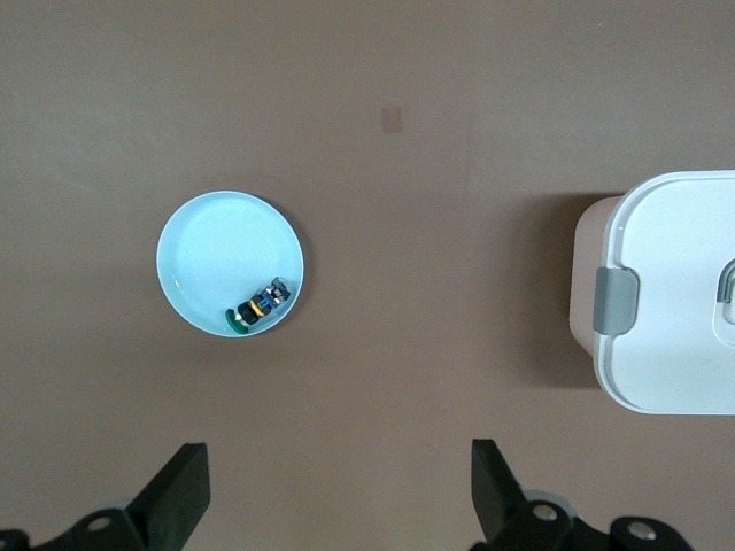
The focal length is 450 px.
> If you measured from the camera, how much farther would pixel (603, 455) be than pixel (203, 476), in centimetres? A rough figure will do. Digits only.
46
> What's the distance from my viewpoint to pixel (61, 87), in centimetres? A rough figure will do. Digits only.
53
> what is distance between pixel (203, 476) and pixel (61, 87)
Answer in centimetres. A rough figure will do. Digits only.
58
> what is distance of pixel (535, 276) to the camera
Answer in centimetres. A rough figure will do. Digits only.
56
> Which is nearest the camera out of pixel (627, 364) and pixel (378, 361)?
pixel (627, 364)
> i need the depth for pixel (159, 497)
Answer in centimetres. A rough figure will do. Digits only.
12
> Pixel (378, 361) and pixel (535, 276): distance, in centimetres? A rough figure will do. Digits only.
23
